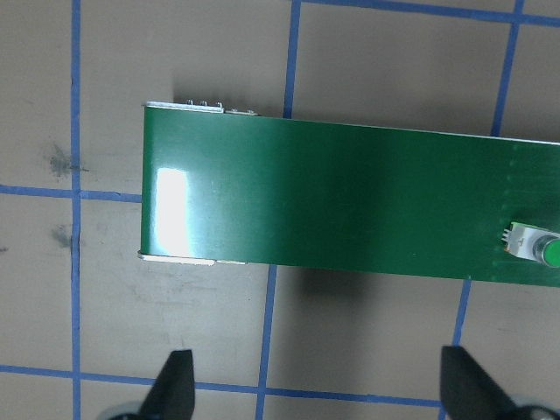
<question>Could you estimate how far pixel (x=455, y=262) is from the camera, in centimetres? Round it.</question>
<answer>42 centimetres, roughly.</answer>
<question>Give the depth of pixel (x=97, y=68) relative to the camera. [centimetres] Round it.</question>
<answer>Depth: 46 centimetres.</answer>
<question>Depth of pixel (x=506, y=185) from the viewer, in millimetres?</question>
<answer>412 millimetres or so.</answer>
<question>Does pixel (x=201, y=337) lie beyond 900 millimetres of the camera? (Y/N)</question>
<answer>N</answer>
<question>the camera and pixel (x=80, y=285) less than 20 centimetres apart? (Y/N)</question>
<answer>N</answer>
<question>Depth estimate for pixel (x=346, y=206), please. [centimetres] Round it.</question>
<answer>41 centimetres, roughly.</answer>
